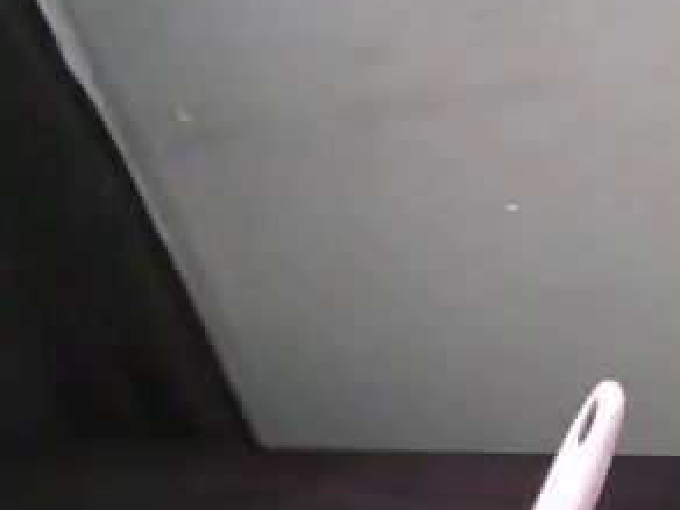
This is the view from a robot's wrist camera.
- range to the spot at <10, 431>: 989 mm
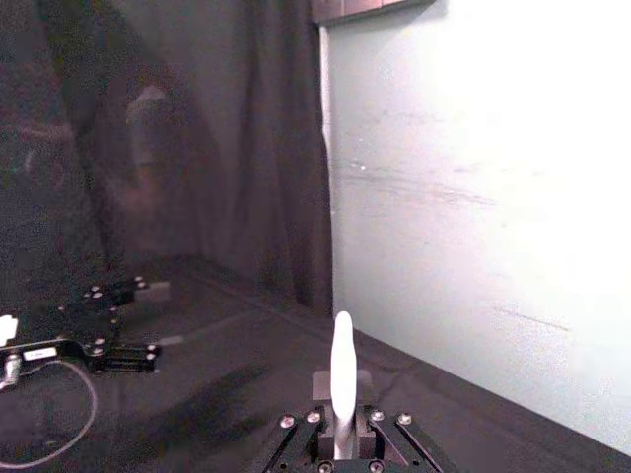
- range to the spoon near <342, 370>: 142 mm
